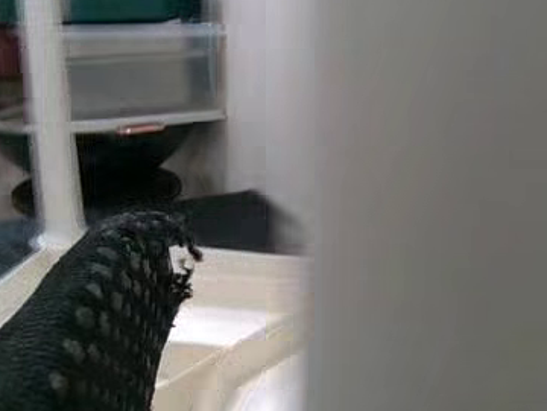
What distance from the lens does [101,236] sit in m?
0.09

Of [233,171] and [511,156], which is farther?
[233,171]

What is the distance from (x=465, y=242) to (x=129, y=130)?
2.757ft

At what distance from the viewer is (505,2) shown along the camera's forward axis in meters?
0.06

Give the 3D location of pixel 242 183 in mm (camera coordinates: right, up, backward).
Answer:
(-41, 31, -836)

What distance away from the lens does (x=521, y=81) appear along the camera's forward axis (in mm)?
60

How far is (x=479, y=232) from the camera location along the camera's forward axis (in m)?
0.07

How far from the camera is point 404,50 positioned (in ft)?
0.20

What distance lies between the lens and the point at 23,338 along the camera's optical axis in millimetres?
67

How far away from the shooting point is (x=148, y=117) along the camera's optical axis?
0.89 metres

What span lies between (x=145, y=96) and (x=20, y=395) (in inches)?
33.38

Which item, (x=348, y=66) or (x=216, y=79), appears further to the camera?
(x=216, y=79)

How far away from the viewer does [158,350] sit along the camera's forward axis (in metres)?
0.09

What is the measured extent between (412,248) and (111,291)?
3.6 cm

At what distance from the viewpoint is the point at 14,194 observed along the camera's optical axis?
2.949 feet

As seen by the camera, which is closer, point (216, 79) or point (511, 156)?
point (511, 156)

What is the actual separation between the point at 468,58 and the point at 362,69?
0.036 ft

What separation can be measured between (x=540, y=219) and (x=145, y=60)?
33.46 inches

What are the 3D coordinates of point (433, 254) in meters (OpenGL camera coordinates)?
(0.018, -0.005, -0.067)

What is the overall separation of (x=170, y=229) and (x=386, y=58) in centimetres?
4.6

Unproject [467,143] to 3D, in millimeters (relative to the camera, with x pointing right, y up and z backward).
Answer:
(20, 7, -63)
